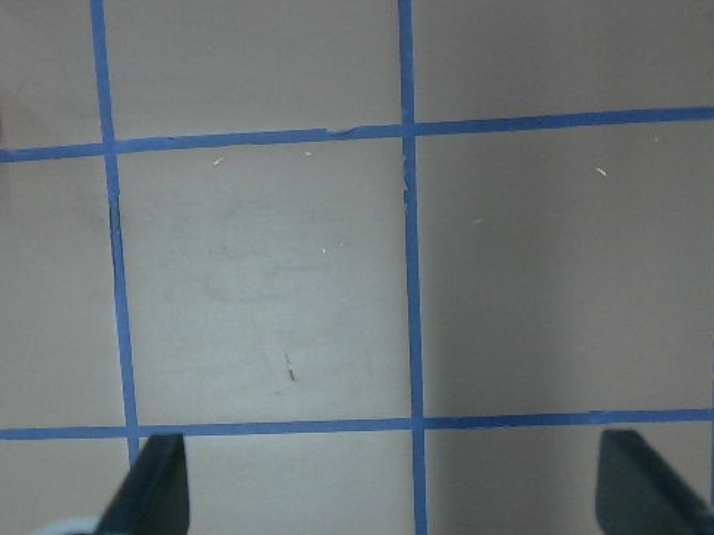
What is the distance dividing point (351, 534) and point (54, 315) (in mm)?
307

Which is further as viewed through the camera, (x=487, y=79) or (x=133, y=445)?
(x=133, y=445)

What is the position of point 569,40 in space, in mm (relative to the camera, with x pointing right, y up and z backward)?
(161, 172, -523)

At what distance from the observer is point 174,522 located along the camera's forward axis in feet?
0.43

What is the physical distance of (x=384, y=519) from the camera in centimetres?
56.7

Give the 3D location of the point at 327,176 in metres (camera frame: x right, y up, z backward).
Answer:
(-0.024, 0.072, -0.540)

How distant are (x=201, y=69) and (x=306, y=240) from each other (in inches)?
6.17

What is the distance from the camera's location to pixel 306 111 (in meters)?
0.54

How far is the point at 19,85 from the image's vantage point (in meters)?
0.54

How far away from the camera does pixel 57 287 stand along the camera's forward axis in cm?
55.6

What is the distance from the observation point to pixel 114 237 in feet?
1.81

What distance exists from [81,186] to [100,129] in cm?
4.8

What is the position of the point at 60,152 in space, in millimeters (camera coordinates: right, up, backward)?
(-238, 92, -545)

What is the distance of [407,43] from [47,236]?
0.33m

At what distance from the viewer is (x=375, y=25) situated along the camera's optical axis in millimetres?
526

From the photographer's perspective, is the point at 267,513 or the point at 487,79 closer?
the point at 487,79

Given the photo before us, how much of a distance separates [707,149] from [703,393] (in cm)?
19.2

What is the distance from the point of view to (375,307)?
0.55 meters

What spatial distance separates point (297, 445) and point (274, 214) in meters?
0.19

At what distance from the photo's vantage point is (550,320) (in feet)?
1.79
